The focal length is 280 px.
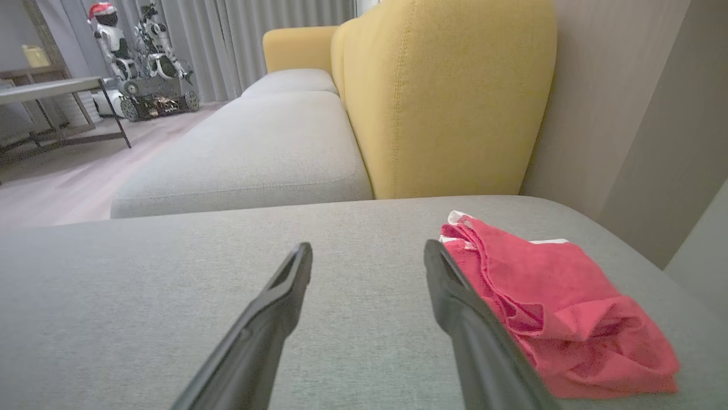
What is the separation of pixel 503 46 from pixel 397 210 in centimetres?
31.6

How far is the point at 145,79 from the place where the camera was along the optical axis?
266.4 cm

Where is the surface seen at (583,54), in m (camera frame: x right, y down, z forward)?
(0.357, -0.283, 0.440)

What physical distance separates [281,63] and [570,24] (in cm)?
263.6

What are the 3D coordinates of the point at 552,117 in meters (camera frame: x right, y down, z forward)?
(0.351, -0.207, 0.513)

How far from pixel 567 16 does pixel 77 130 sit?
11.575 feet

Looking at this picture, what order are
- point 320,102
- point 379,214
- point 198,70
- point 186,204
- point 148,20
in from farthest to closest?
point 198,70 → point 148,20 → point 320,102 → point 186,204 → point 379,214

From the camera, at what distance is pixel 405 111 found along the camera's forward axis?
48.4 centimetres

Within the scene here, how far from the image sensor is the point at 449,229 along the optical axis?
0.253 m

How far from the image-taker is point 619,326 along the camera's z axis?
7.08 inches

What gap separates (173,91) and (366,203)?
11.047ft

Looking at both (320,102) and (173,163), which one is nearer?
(173,163)

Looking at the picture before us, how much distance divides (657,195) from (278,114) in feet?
3.242

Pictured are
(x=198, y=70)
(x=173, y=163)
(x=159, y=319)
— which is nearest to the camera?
(x=159, y=319)

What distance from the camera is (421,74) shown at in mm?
449

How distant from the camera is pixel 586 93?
0.444 meters

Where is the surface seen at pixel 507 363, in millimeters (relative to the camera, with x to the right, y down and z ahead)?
(32, 30, 62)

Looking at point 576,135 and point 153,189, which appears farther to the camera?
point 153,189

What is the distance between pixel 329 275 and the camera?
0.282m

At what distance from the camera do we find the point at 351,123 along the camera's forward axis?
1016 mm

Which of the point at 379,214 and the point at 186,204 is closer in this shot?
the point at 379,214

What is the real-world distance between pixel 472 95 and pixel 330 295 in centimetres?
41.3

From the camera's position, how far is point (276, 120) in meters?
0.884
